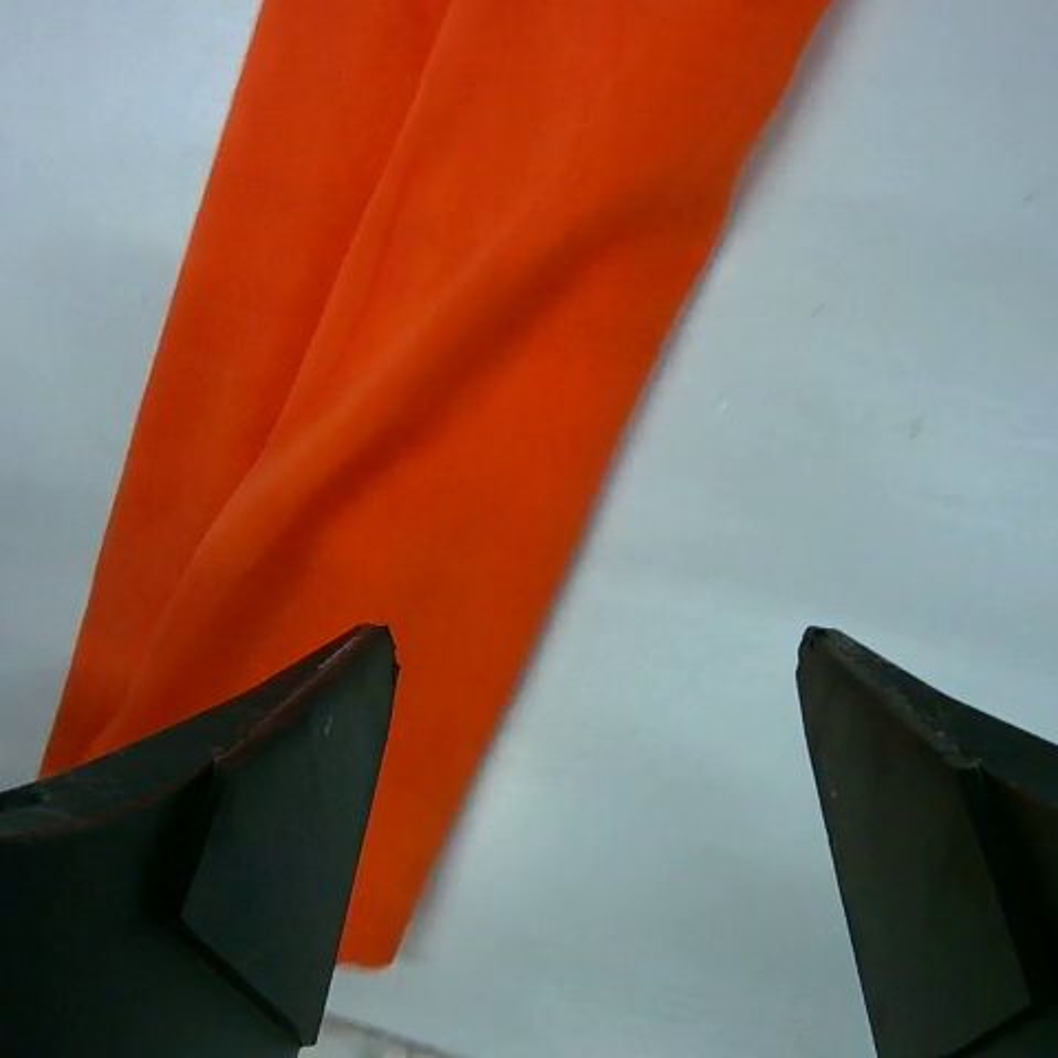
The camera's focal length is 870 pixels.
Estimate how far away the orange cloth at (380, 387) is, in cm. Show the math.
Actual size ~ 13.7 cm
Endpoints: (176, 295), (598, 486)
Apparent size = sqrt((598 - 176)**2 + (486 - 295)**2) = 463 px
Depth = focal length * actual size / apparent size = 870 * 13.7 / 463 = 25.7 cm
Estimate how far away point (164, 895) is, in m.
0.073
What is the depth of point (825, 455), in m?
0.241
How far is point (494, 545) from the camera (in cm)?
24.7
